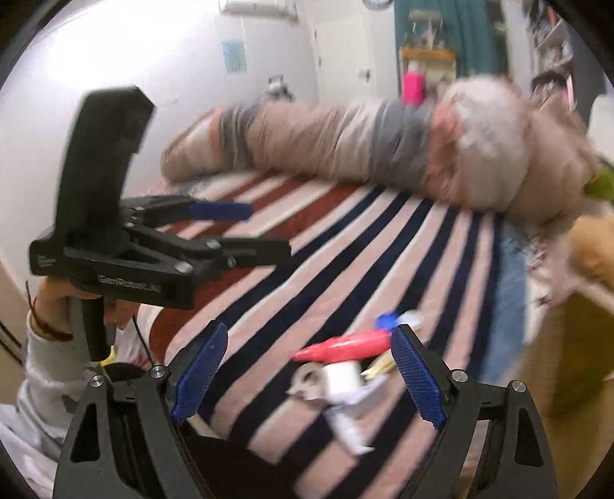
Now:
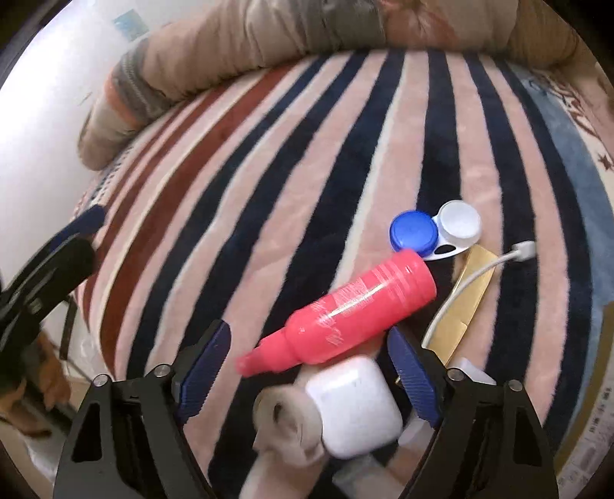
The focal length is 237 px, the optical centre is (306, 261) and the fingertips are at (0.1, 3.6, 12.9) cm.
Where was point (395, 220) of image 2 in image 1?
[380, 316]
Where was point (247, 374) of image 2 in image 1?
[296, 359]
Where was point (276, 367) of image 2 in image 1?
[315, 358]
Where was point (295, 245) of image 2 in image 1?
[330, 313]
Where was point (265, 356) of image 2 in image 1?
[311, 350]
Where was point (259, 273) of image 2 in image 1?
[310, 318]
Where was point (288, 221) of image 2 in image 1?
[330, 300]
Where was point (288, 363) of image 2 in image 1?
[321, 356]
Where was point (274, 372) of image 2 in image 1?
[312, 359]
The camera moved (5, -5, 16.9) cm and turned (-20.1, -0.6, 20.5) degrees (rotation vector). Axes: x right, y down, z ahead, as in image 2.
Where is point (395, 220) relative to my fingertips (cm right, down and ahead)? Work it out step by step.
Match in image 1: (380, 316)
Lens distortion: too large to triangulate
Estimated depth ≈ 13.4 cm
Right of the camera ≈ 5.3 cm
Down from the camera ≈ -2.5 cm
Offset = (right, down, depth) − fingertips = (5.3, -2.5, 13.4) − (0.1, 3.6, 12.9) = (5.2, -6.1, 0.5) cm
If I closed now, would that point be between the fingertips? no
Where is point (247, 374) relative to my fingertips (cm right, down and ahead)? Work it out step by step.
Match in image 1: (296, 359)
Lens distortion: noticeable, but triangulation still works here
Without the rotation = (296, 359) rotated by (20.1, 0.6, -20.5) degrees = (317, 270)
Shift in y = 270 − 374 = -104 px
Pixels from centre = 270 − 261 = 9 px
Depth = (focal length × move down − pixels from centre × move ahead) / shift = (237 × (-5) − 9 × 16.9) / (-104) = (-1185 − 152.1) / (-104) = -1337.1 / (-104) = 12.9 cm
Right of the camera ≈ -3.6 cm
Down from the camera ≈ 6.9 cm
Offset = (right, down, depth) − fingertips = (-3.6, 6.9, 12.9) − (0.1, 3.6, 12.9) = (-3.7, 3.3, 0.0) cm
If I closed now, would that point be between the fingertips? no
